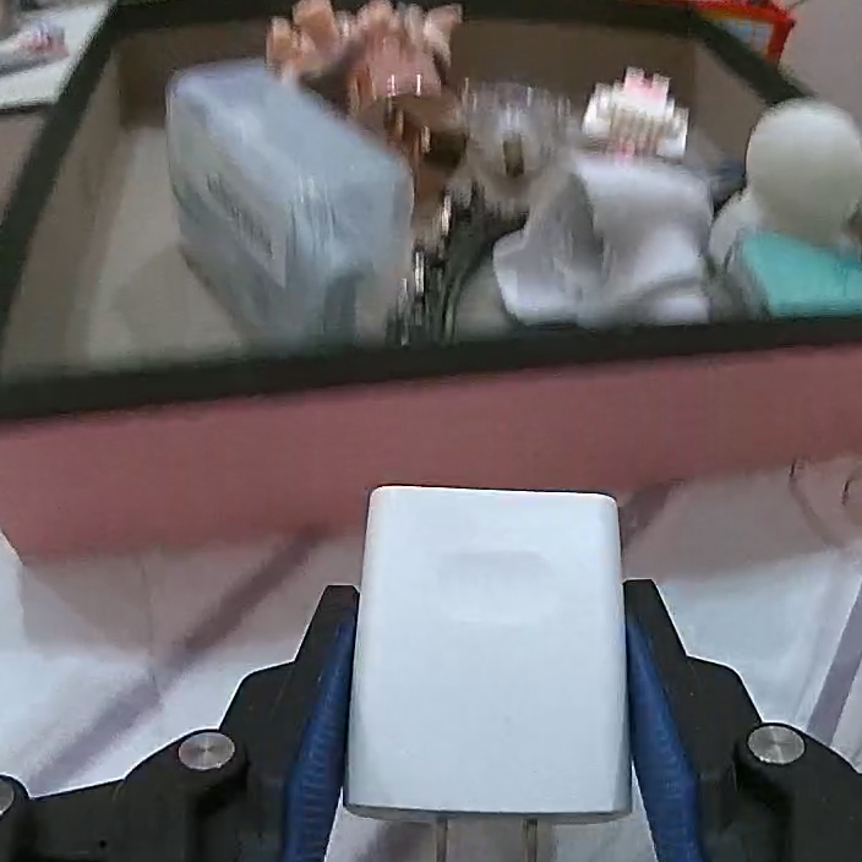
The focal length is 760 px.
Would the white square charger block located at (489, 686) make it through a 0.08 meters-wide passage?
Yes
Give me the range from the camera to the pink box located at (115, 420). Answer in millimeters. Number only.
132
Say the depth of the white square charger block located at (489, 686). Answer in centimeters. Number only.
9.8
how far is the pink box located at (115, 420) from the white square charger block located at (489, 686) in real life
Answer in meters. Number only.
0.086
